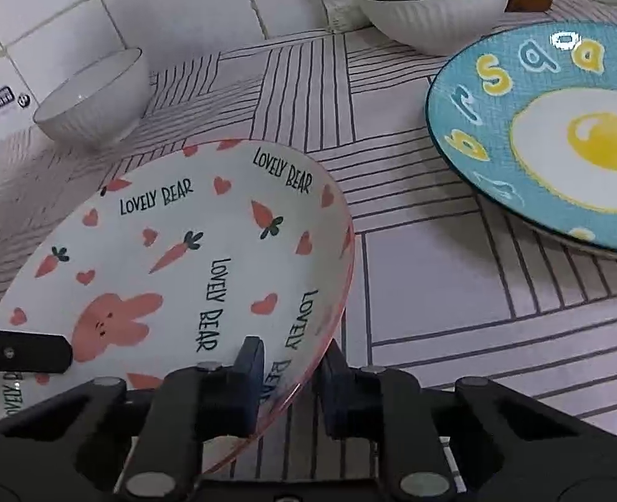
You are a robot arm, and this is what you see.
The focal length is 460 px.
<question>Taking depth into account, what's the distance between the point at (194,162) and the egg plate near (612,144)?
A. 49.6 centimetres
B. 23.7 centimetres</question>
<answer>B</answer>
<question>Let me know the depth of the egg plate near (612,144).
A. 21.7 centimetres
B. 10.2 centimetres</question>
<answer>A</answer>
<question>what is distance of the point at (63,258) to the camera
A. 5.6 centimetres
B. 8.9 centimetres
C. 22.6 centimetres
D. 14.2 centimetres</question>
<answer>C</answer>
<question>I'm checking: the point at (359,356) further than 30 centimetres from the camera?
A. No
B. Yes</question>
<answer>A</answer>
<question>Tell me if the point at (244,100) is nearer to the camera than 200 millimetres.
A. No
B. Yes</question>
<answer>A</answer>
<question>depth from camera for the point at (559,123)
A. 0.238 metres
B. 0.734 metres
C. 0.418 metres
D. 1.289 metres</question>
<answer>A</answer>
